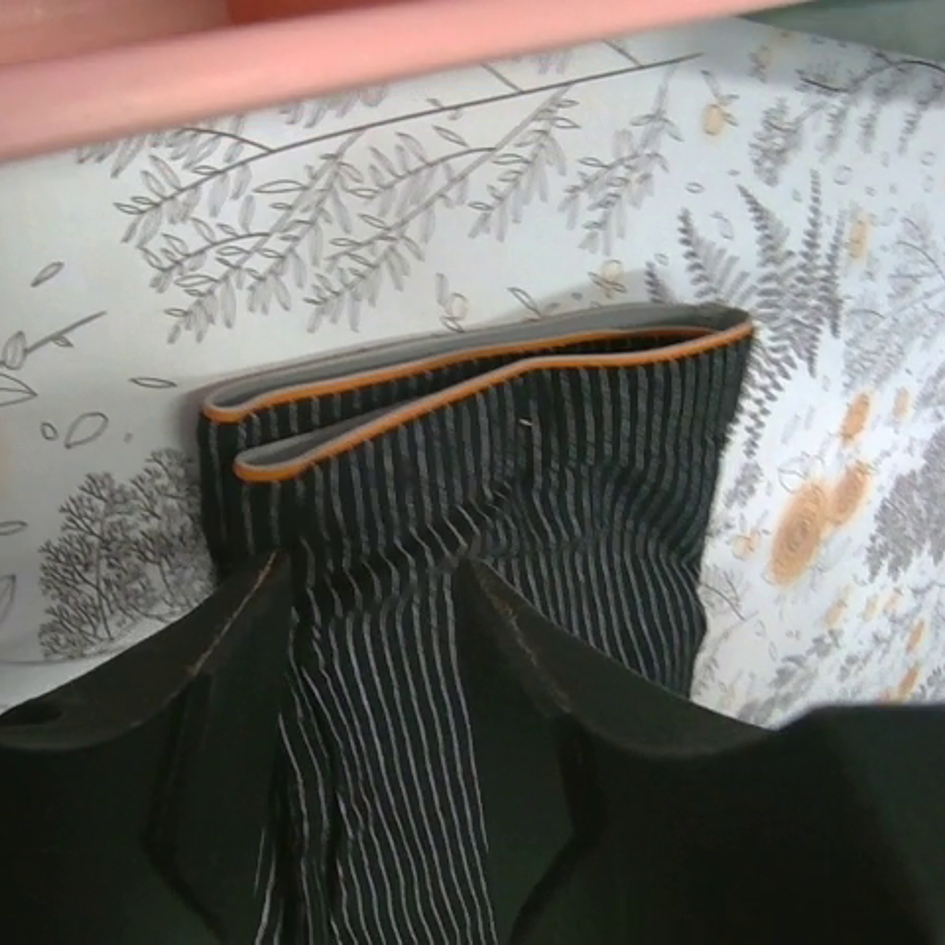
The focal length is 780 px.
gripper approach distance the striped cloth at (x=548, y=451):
0.046 metres.
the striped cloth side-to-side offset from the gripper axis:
0.043 metres to the right.
